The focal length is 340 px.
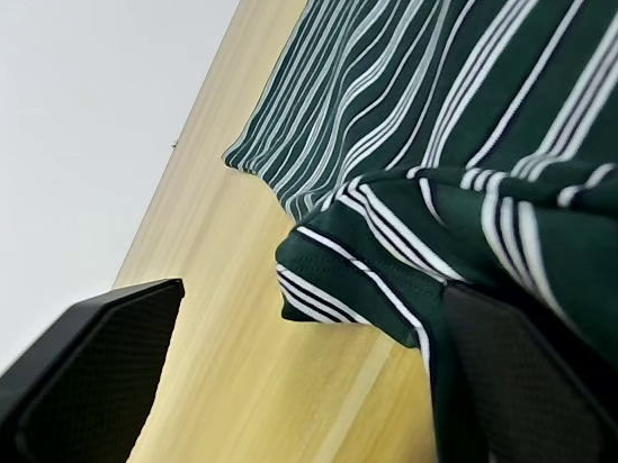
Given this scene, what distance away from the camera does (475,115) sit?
112mm

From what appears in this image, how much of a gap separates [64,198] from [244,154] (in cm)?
61.9

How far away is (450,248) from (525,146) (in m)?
0.037

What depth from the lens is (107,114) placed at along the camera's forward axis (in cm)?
71.0

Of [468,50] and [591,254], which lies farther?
[468,50]

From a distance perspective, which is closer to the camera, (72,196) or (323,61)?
(323,61)

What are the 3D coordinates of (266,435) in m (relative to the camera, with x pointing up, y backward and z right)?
(-0.086, -0.138, -0.018)

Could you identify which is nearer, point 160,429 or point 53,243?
point 160,429

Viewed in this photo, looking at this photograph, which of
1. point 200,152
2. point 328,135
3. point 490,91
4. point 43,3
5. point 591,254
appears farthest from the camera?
point 43,3

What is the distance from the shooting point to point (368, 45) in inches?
7.58

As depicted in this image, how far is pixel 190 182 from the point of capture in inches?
16.92

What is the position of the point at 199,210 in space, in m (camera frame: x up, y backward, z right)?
(0.021, -0.352, -0.114)

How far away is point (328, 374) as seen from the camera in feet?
0.409

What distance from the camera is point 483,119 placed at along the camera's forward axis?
110 millimetres

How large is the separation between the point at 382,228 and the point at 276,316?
8.3 centimetres

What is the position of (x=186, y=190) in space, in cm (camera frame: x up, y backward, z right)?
(5.2, -43.2, -15.6)

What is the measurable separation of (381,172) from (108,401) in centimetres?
9.5

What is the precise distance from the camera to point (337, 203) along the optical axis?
12.4 cm

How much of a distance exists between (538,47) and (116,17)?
0.806m

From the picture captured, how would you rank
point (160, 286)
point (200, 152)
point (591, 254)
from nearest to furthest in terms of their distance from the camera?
point (591, 254), point (160, 286), point (200, 152)

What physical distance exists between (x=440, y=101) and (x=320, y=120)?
0.301ft

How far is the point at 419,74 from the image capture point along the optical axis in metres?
0.146

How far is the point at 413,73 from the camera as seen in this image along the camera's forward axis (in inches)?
5.96
